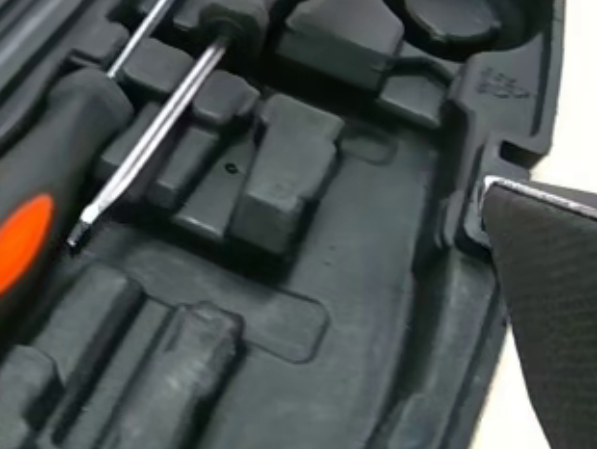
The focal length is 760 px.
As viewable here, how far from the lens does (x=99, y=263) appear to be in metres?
0.19

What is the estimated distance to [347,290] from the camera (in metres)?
0.21

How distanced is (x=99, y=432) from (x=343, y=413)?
6.0 centimetres

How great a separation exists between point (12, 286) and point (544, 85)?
16.8 centimetres

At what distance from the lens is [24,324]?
17.5 cm

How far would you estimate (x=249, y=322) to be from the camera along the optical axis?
19.7 centimetres

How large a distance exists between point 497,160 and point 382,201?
0.109 ft

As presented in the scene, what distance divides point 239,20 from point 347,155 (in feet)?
0.17

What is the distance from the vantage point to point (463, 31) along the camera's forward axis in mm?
271

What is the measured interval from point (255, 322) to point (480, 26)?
0.463 feet

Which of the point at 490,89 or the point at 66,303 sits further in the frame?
the point at 490,89

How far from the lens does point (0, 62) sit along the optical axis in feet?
0.67

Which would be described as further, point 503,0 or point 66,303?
point 503,0

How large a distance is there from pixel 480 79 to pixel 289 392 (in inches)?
4.69

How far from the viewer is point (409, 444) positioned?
0.17m

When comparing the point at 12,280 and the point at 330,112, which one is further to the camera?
the point at 330,112

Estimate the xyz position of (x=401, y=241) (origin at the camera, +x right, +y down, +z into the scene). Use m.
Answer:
(0.028, 0.005, 0.223)

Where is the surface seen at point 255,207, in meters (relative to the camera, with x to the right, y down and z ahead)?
(-0.012, -0.005, 0.202)

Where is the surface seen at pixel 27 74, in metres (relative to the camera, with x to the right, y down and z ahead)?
(-0.077, -0.043, 0.208)

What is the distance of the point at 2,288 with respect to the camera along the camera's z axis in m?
0.17

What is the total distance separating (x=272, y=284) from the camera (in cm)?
20.6
